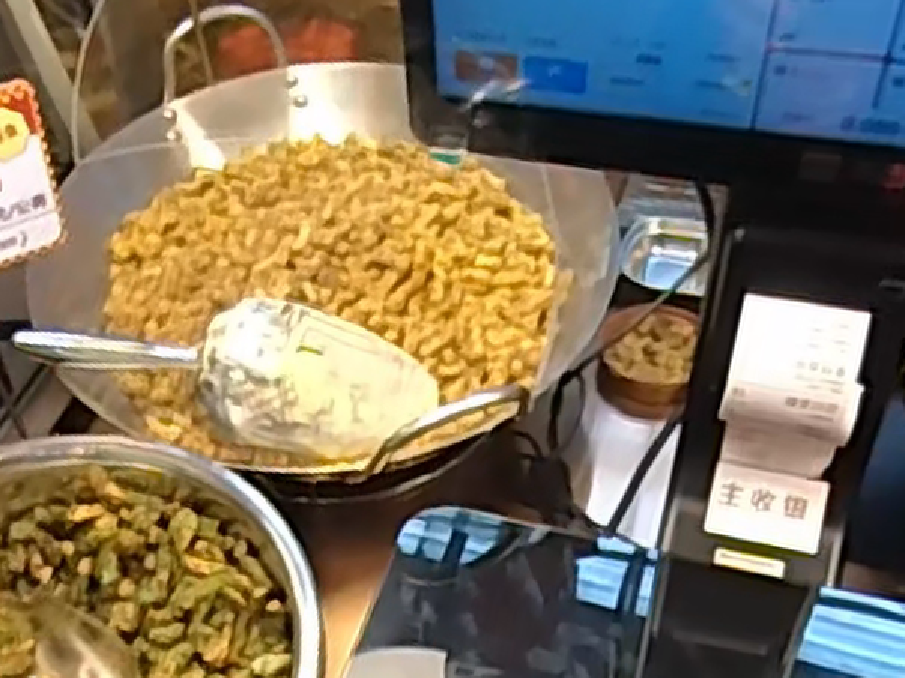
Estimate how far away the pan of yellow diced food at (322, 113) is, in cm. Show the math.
Endpoints: (25, 271), (615, 271)
True size ≈ 40.2 cm
Size in the image = 615 − 25 = 590 px
Focal length ≈ 1150 px
Depth = focal length × true size / size in the image = 1150 × 40.2 / 590 = 78.4 cm
